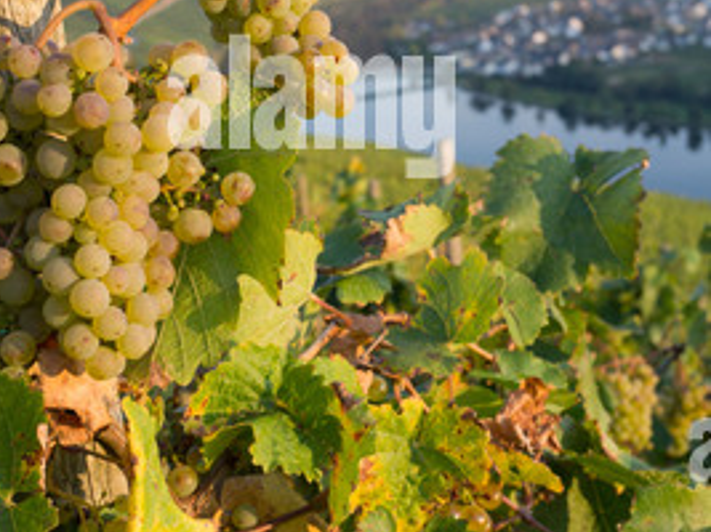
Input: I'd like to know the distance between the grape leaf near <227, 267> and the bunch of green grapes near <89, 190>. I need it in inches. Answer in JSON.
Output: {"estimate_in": 3.2}
